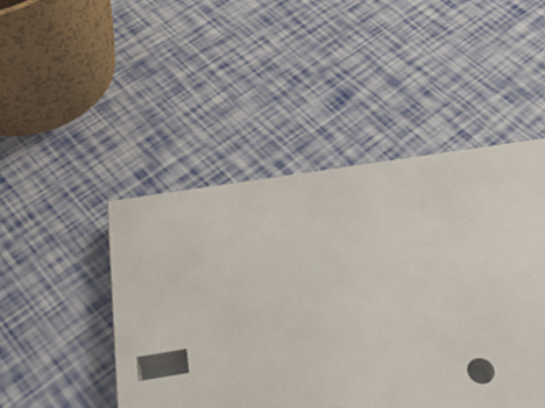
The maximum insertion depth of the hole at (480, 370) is 0.009 metres.
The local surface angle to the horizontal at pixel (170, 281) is 0 degrees.
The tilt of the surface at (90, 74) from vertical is 7 degrees.
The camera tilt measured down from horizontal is 56 degrees.
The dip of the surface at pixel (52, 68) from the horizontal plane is 85 degrees.
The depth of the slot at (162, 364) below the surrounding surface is 0.012 metres.
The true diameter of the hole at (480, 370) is 0.011 metres.
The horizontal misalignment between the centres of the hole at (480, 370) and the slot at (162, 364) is 0.128 metres.
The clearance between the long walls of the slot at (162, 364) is 0.011 metres.
